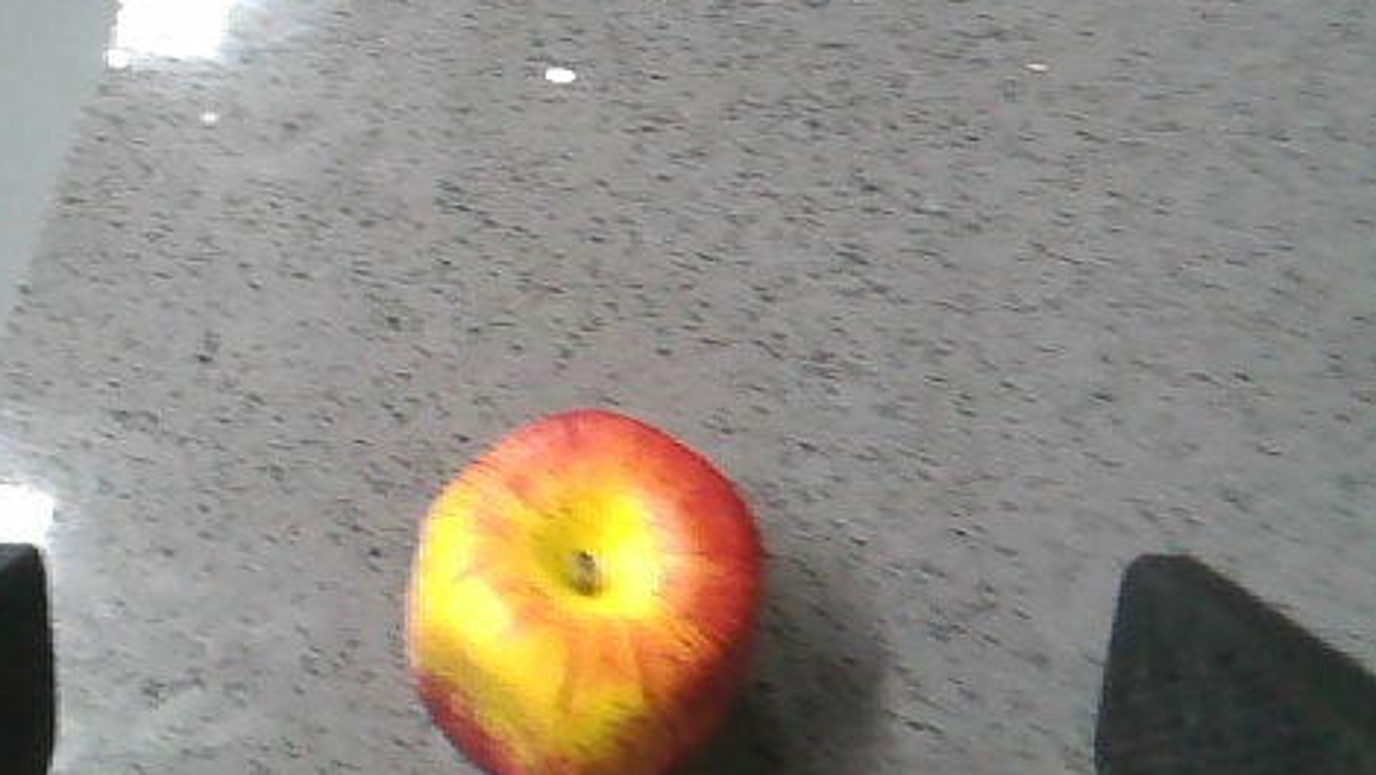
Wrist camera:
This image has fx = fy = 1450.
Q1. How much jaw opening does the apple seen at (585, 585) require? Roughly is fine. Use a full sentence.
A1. The span of the apple seen at (585, 585) from edge to edge is 7cm.

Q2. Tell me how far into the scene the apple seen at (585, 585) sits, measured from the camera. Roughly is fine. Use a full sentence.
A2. The apple seen at (585, 585) lies at roughly 27cm from the camera.

